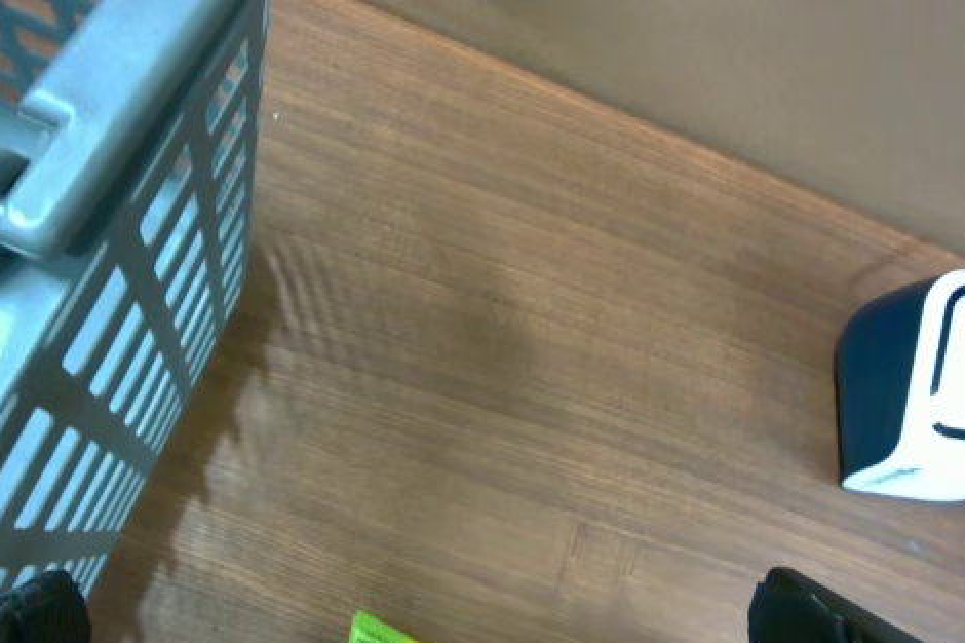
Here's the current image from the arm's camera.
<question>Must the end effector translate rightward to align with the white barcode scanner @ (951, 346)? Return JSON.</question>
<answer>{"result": true}</answer>
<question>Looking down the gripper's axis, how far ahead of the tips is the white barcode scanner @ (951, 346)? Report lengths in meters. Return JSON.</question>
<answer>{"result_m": 0.26}</answer>
